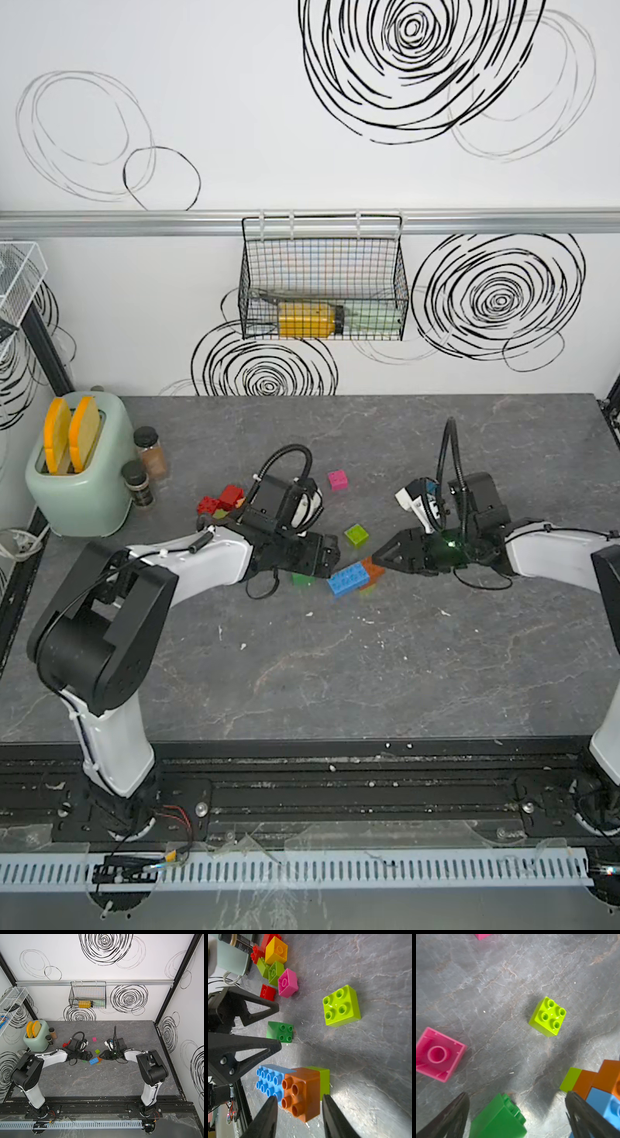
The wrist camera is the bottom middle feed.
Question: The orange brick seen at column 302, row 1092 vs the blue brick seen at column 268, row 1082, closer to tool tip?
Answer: the orange brick

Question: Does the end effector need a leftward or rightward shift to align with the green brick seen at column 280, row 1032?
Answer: left

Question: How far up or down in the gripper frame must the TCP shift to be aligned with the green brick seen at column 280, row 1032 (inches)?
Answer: up: 0.3 in

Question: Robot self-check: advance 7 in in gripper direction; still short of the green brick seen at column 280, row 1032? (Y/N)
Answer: N

